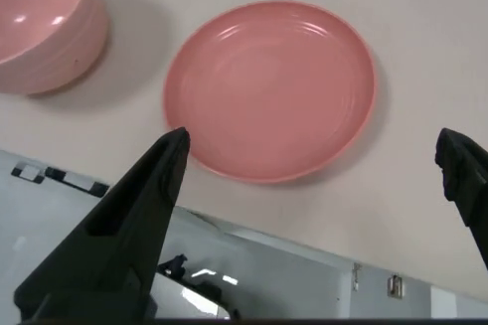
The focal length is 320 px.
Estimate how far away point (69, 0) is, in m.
0.305
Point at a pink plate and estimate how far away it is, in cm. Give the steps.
Pixel: (270, 86)
Opposite edges: (198, 162), (340, 20)
Apparent size = √((340 - 198)² + (162 - 20)²) = 201 px
Actual size ≈ 17.1 cm
Distance = focal length · actual size / apparent size = 320 · 17.1 / 201 = 27.2 cm
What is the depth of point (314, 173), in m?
0.250
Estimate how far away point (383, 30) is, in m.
0.301
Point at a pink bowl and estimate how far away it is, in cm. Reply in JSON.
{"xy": [41, 10], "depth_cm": 31.2}
